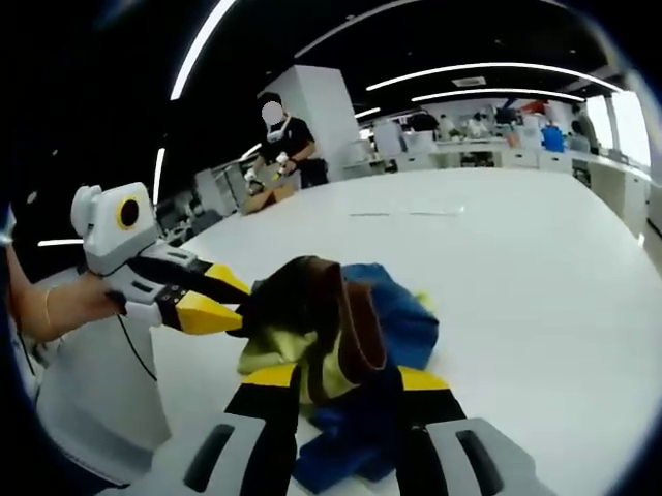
Say the depth of the spot at pixel (x=478, y=249). No need to be exact.
about 11 inches

Give the depth of the spot at pixel (x=368, y=173) relative to the camera. No need to be exact.
about 122 inches

Guess how far the spot at pixel (x=356, y=123) is from the lens. No need to be exact.
about 117 inches

What distance separates the spot at pixel (x=481, y=382) from the camera? No need to be exact.
about 5 inches

the spot at pixel (x=471, y=177) or the spot at pixel (x=336, y=403) nearer to camera
the spot at pixel (x=336, y=403)

Estimate how far from the lens the spot at pixel (x=178, y=305) is. No need to be exact.
about 5 inches

what is distance between the spot at pixel (x=336, y=403) and the spot at pixel (x=178, y=305)
No need to be exact.
about 5 inches

